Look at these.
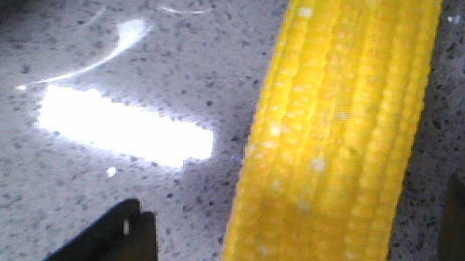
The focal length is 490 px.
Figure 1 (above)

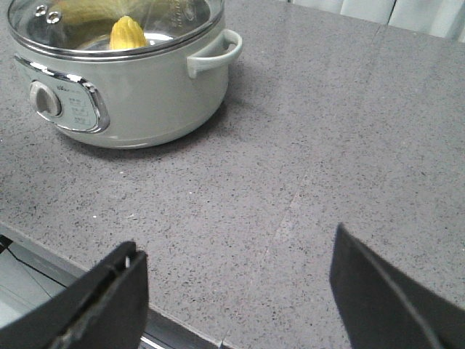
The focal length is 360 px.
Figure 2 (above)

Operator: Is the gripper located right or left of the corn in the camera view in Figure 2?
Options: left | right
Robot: right
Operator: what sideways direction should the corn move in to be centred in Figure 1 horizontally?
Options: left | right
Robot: left
